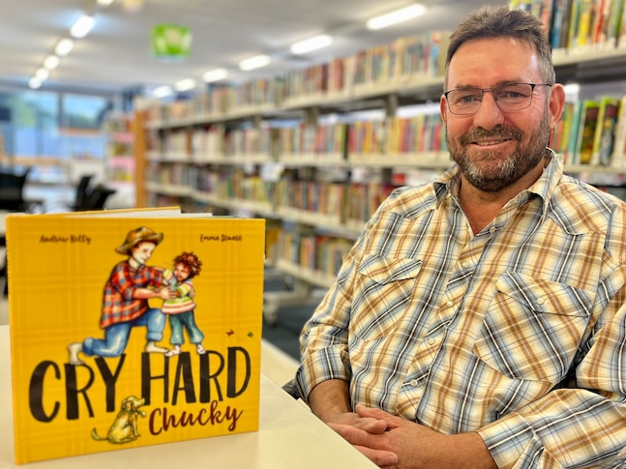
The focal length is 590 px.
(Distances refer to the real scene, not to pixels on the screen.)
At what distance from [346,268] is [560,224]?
0.49 meters

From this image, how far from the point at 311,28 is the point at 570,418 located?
25.9 ft

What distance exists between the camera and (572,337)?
1059mm

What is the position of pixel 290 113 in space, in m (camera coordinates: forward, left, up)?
(5.46, 0.20, 1.11)

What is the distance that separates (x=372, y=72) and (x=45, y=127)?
13.8m

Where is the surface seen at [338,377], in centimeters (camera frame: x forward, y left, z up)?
(126, -5, -30)

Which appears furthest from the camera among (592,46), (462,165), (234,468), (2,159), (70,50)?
(2,159)

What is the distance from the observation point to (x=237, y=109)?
18.6 ft

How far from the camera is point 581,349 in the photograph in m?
1.08

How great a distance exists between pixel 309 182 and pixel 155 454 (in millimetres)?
3875

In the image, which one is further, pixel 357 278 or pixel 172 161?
pixel 172 161

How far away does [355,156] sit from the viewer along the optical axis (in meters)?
3.86

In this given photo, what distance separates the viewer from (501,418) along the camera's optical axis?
3.42 feet

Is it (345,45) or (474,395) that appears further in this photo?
(345,45)

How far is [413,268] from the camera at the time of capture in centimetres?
127

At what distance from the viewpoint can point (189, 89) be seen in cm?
1450

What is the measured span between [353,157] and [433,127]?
89 centimetres

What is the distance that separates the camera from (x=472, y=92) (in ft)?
4.15

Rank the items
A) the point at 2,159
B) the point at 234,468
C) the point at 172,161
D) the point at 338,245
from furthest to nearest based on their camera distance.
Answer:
the point at 2,159
the point at 172,161
the point at 338,245
the point at 234,468

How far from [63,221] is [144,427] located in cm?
26

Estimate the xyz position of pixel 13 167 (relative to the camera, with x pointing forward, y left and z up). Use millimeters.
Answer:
(12882, 6355, 1418)

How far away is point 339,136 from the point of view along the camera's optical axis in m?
4.03

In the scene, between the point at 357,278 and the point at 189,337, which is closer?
the point at 189,337
